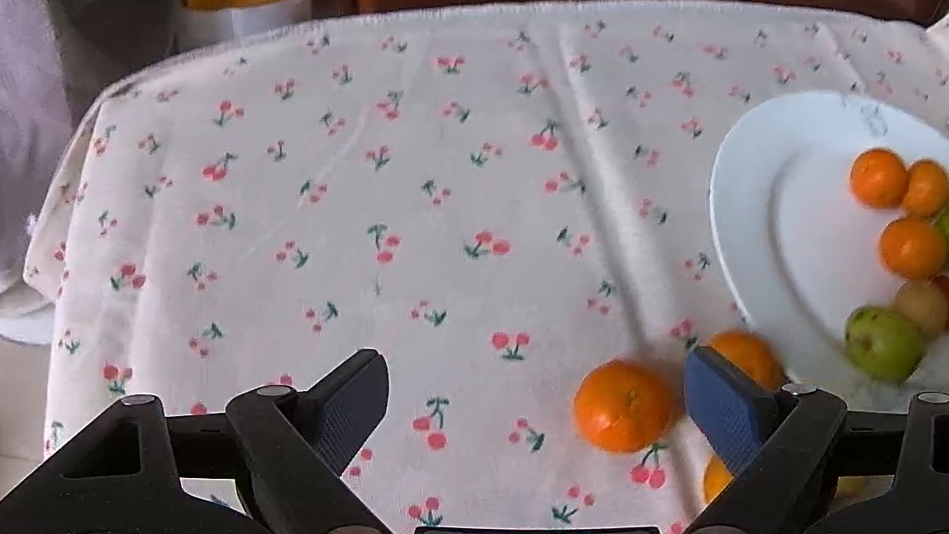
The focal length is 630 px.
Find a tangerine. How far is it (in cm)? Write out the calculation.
Location: (623, 406)
Opposite edges: (592, 444), (650, 372)
Apparent size = sqrt((650 - 592)^2 + (444 - 372)^2) = 92 px
True size ≈ 3.0 cm
Depth = focal length * true size / apparent size = 630 * 3.0 / 92 = 20.5 cm
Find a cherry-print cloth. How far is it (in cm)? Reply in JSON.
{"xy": [475, 195], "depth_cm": 26.4}
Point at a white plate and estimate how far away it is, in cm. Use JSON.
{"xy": [795, 244], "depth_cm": 26.1}
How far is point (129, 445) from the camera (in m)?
0.078
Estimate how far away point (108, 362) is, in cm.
19.2
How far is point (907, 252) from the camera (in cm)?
24.0
